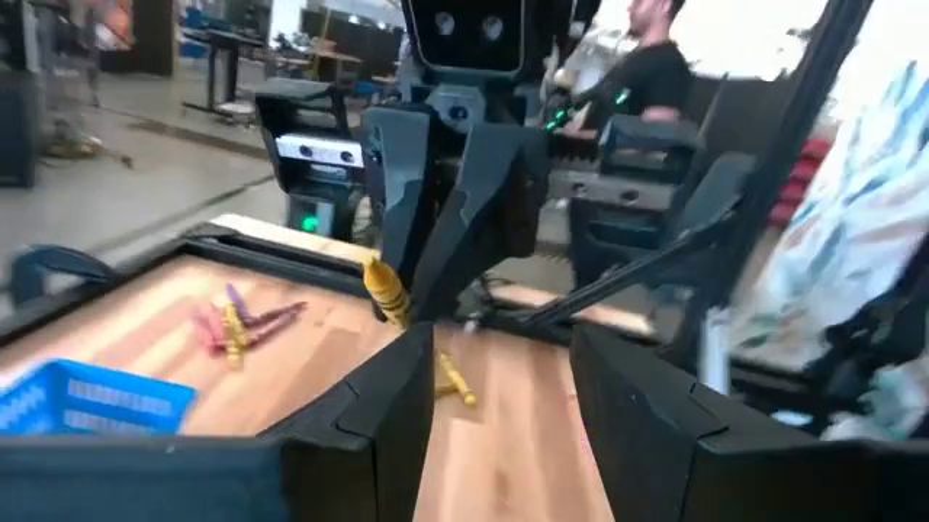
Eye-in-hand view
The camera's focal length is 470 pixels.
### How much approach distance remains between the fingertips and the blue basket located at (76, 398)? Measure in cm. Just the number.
19.5

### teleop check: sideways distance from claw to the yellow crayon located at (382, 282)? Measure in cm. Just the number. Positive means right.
-3.2

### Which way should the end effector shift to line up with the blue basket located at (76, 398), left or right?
left

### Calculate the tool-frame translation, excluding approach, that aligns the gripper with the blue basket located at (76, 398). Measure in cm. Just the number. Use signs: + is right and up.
-30.3, -15.7

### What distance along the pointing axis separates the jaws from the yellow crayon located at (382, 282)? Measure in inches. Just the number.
0.7

